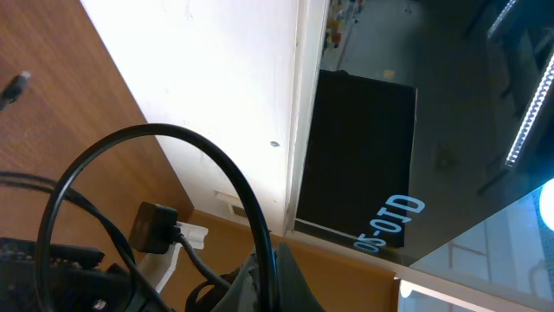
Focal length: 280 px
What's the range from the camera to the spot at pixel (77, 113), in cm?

49.7

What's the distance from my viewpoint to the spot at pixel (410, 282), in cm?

96.7

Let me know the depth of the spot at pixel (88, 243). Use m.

0.608

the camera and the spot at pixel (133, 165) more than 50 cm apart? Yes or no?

yes

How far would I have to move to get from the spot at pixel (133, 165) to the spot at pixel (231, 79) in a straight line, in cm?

37.2

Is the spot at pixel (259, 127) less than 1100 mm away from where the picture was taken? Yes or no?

yes

